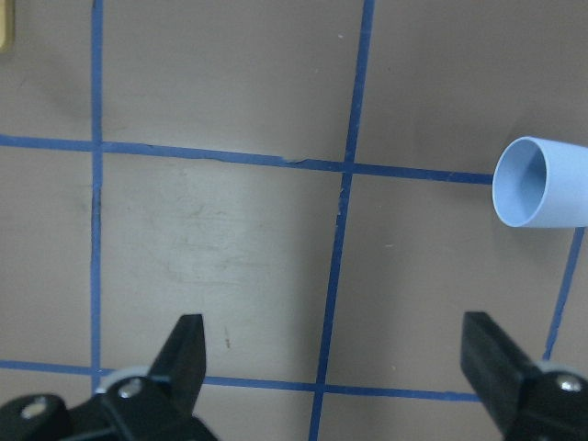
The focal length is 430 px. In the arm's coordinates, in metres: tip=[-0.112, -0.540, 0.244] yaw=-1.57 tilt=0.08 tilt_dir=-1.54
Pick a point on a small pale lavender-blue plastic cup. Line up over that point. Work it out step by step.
Small pale lavender-blue plastic cup: at (536, 167)
Spot straight below the gripper: (297, 204)
Gap right in the image ≈ 0.219 m
Gap up in the image ≈ 0.033 m
Image right, in the arm's axes = (cos(yaw), sin(yaw)) = (cos(-1.57), sin(-1.57)) = (0.001, -1.000)
Image up, in the arm's axes = (-sin(yaw), cos(yaw)) = (1.000, 0.001)
Move = gap right * image right + gap up * image up = 0.219 * (0.001, -1.000) + 0.033 * (1.000, 0.001) = (0.033, -0.219) m
Target = tip + move = (-0.112, -0.540) + (0.033, -0.219) = (-0.079, -0.759) m
Distance to move = sqrt(0.033^2 + (-0.219)^2) = 0.221 m
Lined up before the move (within 0.02 m)? 0.221 >= 0.02, so no
